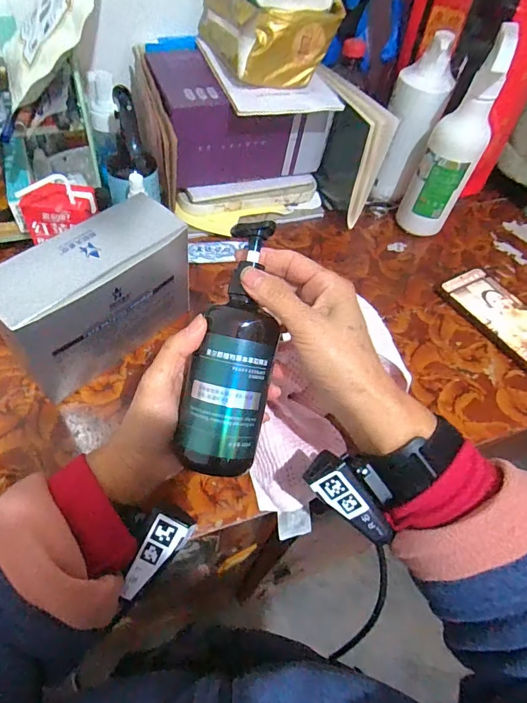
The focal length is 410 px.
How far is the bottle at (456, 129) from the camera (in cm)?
50.6
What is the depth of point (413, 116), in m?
0.514
